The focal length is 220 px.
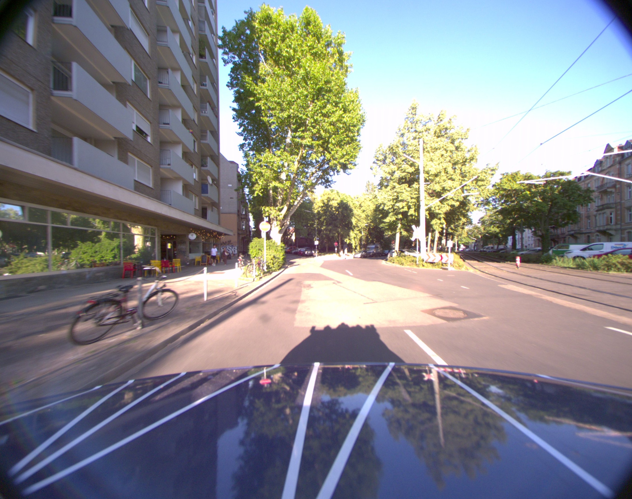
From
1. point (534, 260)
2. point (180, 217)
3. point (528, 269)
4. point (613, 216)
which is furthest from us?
point (613, 216)

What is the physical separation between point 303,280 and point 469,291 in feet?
24.5

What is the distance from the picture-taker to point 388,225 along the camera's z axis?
24377 millimetres

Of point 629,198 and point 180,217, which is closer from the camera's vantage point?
point 180,217

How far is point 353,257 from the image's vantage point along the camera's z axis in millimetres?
40911

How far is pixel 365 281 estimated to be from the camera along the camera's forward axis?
1166cm

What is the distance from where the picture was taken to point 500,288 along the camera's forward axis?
909 centimetres

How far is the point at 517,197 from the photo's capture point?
109 ft

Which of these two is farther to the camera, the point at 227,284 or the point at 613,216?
the point at 613,216

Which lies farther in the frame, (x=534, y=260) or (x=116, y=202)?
(x=534, y=260)

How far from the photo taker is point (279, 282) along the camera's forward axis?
11568 millimetres

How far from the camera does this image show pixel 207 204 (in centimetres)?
2559

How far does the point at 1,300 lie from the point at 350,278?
1276 cm

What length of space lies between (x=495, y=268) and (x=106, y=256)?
30.9 meters

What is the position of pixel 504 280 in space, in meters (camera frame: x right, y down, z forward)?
(9.72, 1.47, 11.51)

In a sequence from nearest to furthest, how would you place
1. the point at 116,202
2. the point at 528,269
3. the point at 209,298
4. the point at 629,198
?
the point at 209,298 < the point at 116,202 < the point at 528,269 < the point at 629,198

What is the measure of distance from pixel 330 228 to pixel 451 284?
32.9 m

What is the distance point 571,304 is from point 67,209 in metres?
17.6

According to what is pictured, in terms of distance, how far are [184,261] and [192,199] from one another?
612 centimetres

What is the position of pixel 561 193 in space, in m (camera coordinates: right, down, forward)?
(32.77, -7.86, 29.83)

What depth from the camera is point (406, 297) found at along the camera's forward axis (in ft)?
25.5

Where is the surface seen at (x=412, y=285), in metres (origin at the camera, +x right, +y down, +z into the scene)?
(4.28, 1.51, 9.96)

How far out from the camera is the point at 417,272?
15477 mm
